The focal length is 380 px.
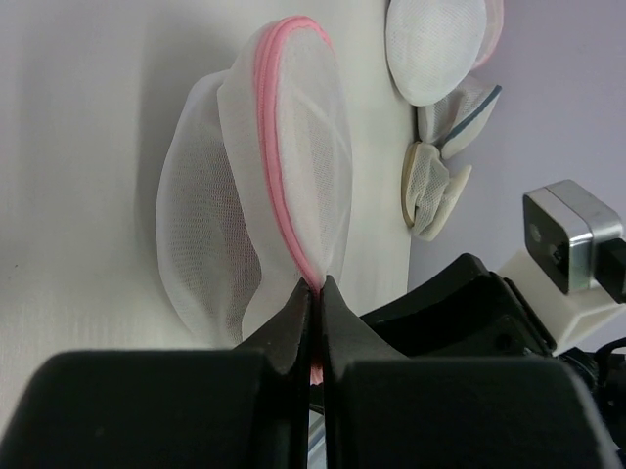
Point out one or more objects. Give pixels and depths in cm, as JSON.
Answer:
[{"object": "laundry bag", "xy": [294, 186], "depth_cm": 13.6}]

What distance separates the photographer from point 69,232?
156mm

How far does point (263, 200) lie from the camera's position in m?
0.137

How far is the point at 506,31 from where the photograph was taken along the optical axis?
29.19 inches

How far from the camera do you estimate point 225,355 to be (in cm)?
3.6

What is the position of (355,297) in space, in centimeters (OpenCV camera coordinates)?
(4.7, 7.8, 48.6)

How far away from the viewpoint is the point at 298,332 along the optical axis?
9.2 centimetres

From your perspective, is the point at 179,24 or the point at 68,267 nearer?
the point at 68,267

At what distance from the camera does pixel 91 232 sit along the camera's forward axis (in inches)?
6.49

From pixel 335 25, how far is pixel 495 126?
506 millimetres

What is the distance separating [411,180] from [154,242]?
1.692ft

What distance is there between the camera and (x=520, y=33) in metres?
0.730

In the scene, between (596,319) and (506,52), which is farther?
(506,52)

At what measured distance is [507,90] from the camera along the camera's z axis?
741mm

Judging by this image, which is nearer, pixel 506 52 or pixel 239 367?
pixel 239 367

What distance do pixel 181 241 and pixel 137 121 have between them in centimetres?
6.2

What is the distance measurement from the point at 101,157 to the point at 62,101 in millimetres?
26

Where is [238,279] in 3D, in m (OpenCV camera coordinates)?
(-0.045, 0.024, 0.214)
